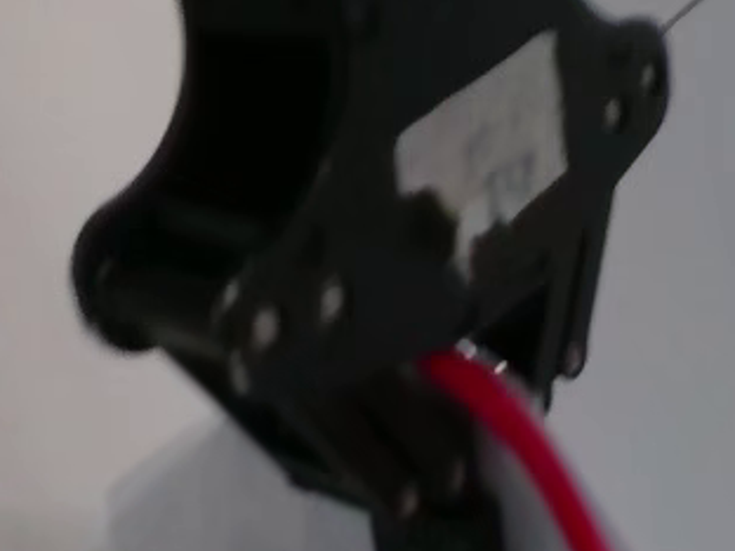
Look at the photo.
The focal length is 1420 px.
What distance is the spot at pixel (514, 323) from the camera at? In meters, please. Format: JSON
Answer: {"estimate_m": 0.179}
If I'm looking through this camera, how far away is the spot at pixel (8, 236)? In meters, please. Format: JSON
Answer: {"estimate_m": 0.351}
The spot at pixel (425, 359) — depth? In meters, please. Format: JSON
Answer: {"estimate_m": 0.158}
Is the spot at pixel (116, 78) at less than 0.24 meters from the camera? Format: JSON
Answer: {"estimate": false}
